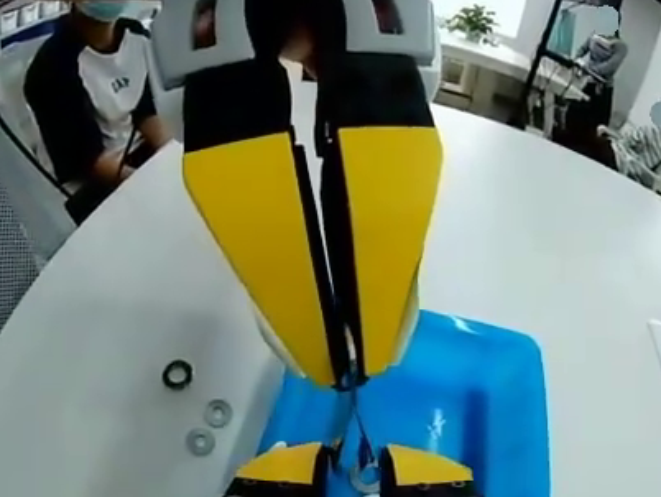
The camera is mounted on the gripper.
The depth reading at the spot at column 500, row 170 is 42 centimeters.
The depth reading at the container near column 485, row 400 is 17 centimeters.
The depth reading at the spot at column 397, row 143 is 6 centimeters.
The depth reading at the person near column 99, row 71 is 58 centimeters.
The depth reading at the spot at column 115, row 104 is 65 centimeters.
